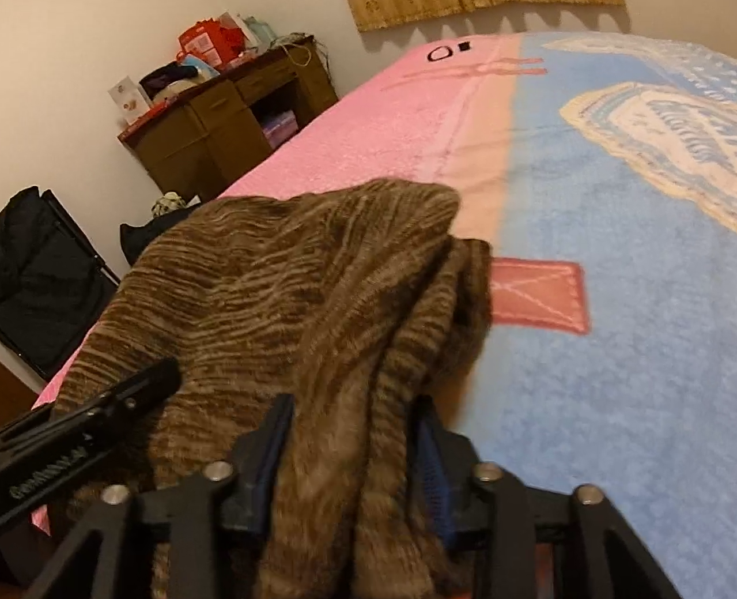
| nearer of the spot at pixel (312, 90) and the spot at pixel (400, 318) | The spot at pixel (400, 318) |
| nearer to lens (the spot at pixel (238, 185) / the spot at pixel (343, 379)) | The spot at pixel (343, 379) |
| the spot at pixel (295, 396) depth (from camera) | 108 millimeters |
| spatial distance the spot at pixel (266, 497) to the spot at pixel (312, 90) | 2097 millimeters |
| estimated depth of the spot at pixel (266, 497) | 71 millimeters |
| lens-to-spot at pixel (579, 151) distance | 205 millimeters |
| measured distance the spot at pixel (400, 318) to the spot at pixel (238, 185) | 327 millimeters |
